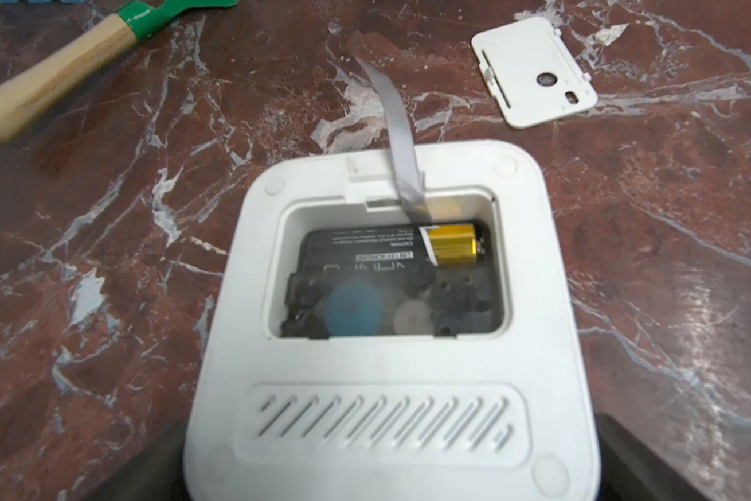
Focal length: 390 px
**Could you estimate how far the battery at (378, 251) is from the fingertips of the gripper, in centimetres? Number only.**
4.3

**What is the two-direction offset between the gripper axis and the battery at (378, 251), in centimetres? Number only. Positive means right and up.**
(-0.3, 3.2)

